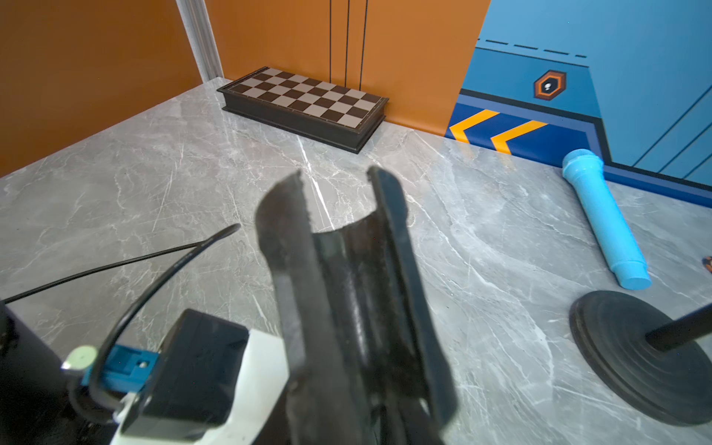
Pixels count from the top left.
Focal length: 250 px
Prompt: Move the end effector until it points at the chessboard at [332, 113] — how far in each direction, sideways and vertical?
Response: left: 0.034 m, up: 0.042 m

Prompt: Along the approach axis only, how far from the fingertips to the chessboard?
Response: 0.432 m

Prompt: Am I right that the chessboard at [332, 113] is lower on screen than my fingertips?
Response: no

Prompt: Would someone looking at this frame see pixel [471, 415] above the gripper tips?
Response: no

